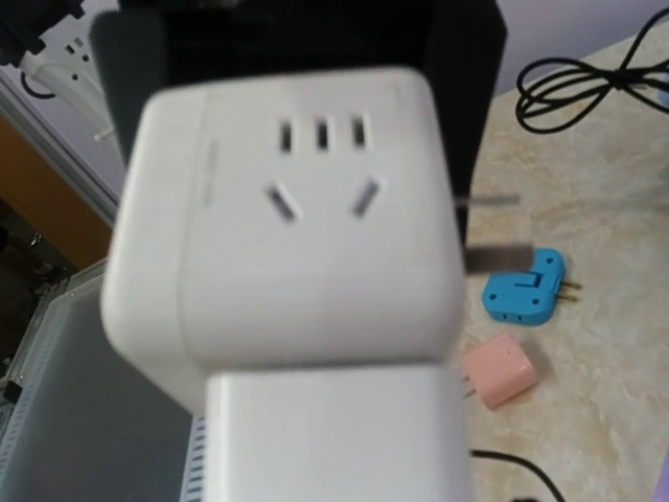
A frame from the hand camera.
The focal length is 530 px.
- Work out how far the white plug near column 335, row 439 is from the camera's viewpoint. Reply in plain English.
- Estimated at 70 mm.
- Check whether the socket near column 293, row 230 lies at a greater depth than pixel column 33, row 50. Write 1 for yes and 0 for no.
- 0
- Looking at this photo, is pixel column 113, row 335 farther from the camera than pixel column 654, row 420? Write 1 for yes and 0 for no.
- 0
- How far is pixel column 437, row 357 from me, looking through this camera? Reply in plain English.
- Depth: 76 mm.
- depth from camera for pixel column 138, row 408
Reply in plain English.
- Roughly 563 mm from the viewpoint.
- Please report the distance between the lens and pixel column 284, row 394. Reply in plain English.
- Approximately 74 mm.
- Camera-to-pixel column 437, row 439 range? Reply in plain English.
- 70 mm, roughly.
